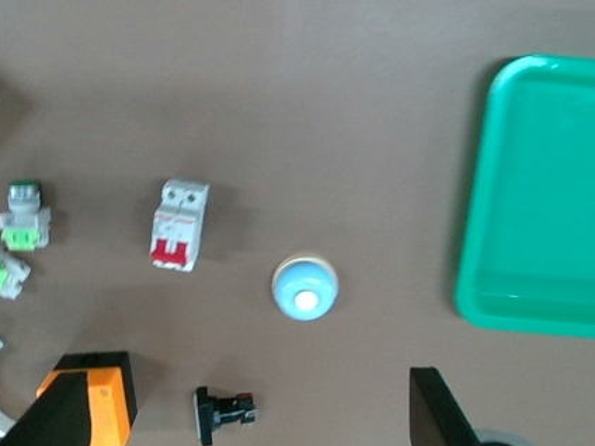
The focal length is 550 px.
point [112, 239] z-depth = 21.3 inches
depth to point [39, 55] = 19.2 inches
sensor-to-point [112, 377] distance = 20.8 inches
